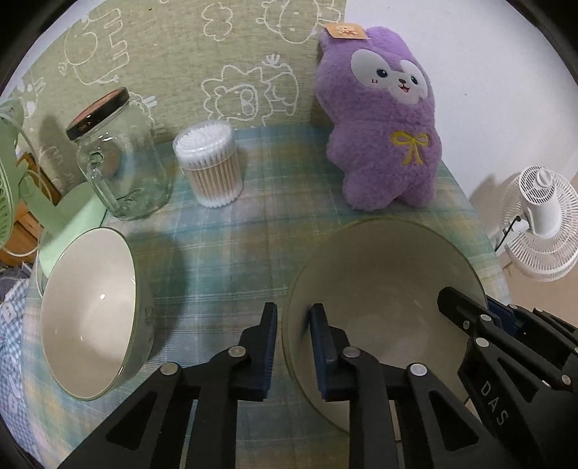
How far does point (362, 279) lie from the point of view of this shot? 5.8 inches
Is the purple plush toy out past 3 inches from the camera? Yes
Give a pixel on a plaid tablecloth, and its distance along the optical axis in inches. (224, 253), 7.6 inches
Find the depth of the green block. Can't see any green block
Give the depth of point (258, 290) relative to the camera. 6.9 inches
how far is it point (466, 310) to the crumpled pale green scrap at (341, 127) No crumpled pale green scrap in this image
